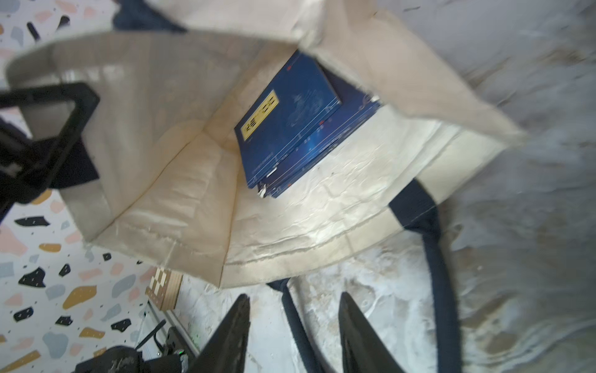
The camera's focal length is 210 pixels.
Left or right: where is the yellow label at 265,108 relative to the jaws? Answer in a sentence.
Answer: Compared with the jaws, the yellow label at 265,108 is off to the left.
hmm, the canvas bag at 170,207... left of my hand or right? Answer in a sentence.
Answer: From the hand's current position, the canvas bag at 170,207 is to the left.
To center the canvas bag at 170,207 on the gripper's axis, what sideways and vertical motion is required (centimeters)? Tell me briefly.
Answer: The gripper should go 15.3 cm left and 4.9 cm down.
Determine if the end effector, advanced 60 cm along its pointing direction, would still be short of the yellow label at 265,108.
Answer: no
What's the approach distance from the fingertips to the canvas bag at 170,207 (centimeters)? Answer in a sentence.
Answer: Only counting the approach direction, the canvas bag at 170,207 is forward of the fingertip plane by 15.4 cm.
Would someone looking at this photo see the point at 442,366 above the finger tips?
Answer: No.
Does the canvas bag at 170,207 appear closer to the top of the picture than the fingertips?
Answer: Yes.
